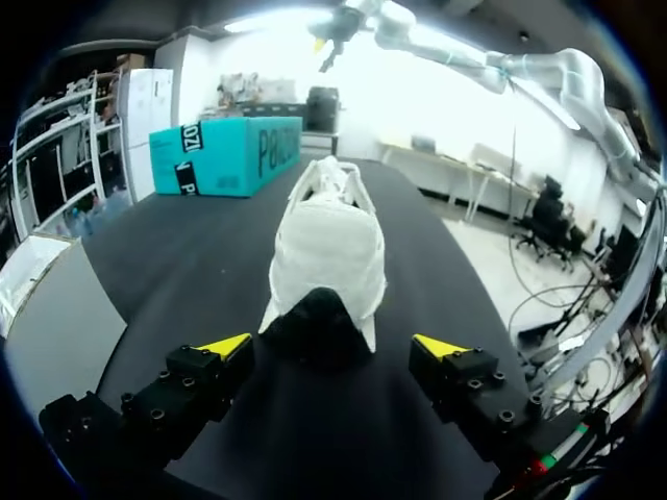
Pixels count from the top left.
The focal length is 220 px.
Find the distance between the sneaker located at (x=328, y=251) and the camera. 10.7 centimeters.
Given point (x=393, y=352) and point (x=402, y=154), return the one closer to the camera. Point (x=393, y=352).
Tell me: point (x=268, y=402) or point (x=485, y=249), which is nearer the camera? Point (x=268, y=402).
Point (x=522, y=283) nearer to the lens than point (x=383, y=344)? No.
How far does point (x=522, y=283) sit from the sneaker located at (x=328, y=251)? 241.1 centimeters.
